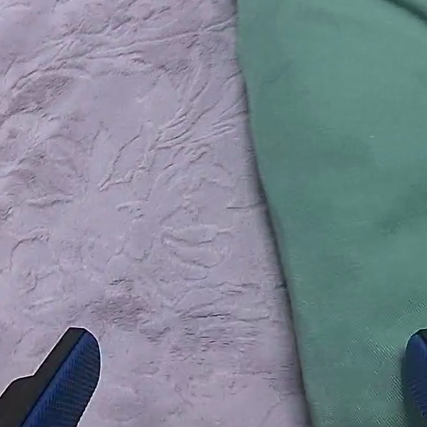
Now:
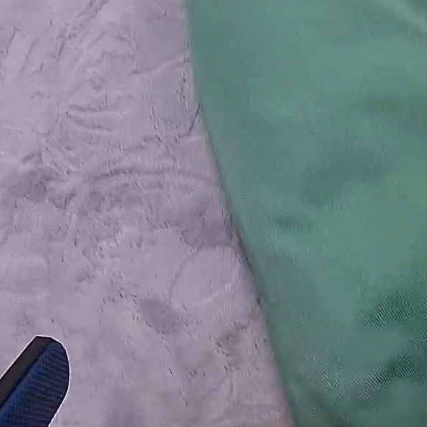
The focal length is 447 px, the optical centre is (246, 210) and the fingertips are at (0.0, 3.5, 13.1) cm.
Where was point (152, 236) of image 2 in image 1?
[243, 380]
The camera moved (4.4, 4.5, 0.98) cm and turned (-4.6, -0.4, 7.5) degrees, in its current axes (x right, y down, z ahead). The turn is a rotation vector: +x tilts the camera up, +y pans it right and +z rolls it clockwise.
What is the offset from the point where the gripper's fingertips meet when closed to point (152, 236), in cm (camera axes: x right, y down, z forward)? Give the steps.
In image 1: (243, 380)
Lens distortion: large, but it has little effect on this depth
With the camera's turn undone = (243, 380) rotated by (4.6, 0.4, -7.5) degrees = (265, 339)
Disparity in x = 265 − 152 = 113 px
Pixels from centre = 265 − 246 = 19 px
Depth = (focal length × move right − pixels from centre × move ahead) / disparity = (447 × 4.4 − 19 × 0.98) / 113 = (1966.8 − 18.62) / 113 = 1948.18 / 113 = 17.2 cm
Right of the camera = (x − centre x) × depth / focal length = (152 − 246) × 17.2 / 447 = -3.6 cm
Down from the camera = (y − centre y) × depth / focal length = (236 − 210) × 17.2 / 447 = 1.0 cm
From the fingertips = (right, down, depth) − fingertips = (-3.6, 1.0, 17.2) − (0.0, 3.5, 13.1) = (-3.6, -2.5, 4.1) cm
Is that point where the fingertips would close? no
